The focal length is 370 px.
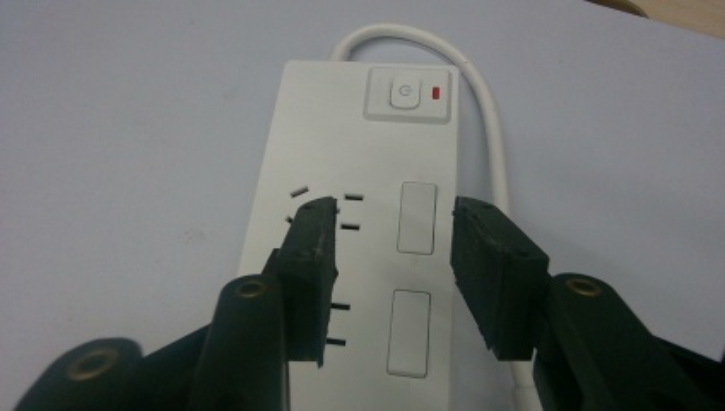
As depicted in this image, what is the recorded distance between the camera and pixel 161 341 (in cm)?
16.6

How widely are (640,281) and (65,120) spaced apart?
0.31 m

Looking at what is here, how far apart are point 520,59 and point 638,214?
0.321 feet

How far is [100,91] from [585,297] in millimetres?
263

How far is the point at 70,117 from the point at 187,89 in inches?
2.78

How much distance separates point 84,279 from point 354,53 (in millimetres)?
182

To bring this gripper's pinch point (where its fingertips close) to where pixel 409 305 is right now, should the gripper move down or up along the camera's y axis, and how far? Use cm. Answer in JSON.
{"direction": "down", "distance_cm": 3.1}

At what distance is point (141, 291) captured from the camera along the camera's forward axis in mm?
175

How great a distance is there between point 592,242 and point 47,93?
0.31 metres

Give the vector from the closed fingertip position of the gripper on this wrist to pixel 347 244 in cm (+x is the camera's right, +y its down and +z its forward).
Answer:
(-1.4, 0.9, 3.6)

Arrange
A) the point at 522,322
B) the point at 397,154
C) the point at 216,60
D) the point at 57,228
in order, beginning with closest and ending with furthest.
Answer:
1. the point at 522,322
2. the point at 397,154
3. the point at 57,228
4. the point at 216,60

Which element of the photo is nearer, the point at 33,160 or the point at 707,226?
the point at 707,226

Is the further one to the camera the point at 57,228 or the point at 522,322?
the point at 57,228

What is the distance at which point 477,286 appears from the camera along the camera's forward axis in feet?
0.28

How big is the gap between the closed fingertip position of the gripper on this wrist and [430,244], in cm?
3.8

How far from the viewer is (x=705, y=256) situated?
15.7 centimetres

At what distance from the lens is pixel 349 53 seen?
0.678ft

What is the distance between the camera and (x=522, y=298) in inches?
2.91

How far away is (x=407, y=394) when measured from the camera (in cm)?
12.8

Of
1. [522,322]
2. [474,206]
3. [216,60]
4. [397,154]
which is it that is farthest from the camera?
[216,60]

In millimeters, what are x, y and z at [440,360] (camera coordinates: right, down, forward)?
(28, 55, 130)

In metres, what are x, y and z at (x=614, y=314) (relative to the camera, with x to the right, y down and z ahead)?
(0.042, 0.018, 0.062)

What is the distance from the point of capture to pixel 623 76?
0.19 meters

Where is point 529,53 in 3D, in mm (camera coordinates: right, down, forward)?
(91, -82, 200)

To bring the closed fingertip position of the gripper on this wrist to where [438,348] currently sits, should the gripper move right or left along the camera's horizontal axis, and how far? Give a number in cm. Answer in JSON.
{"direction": "right", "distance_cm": 1.8}

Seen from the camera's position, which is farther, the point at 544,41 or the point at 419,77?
the point at 544,41

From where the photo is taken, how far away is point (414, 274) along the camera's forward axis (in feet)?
0.47
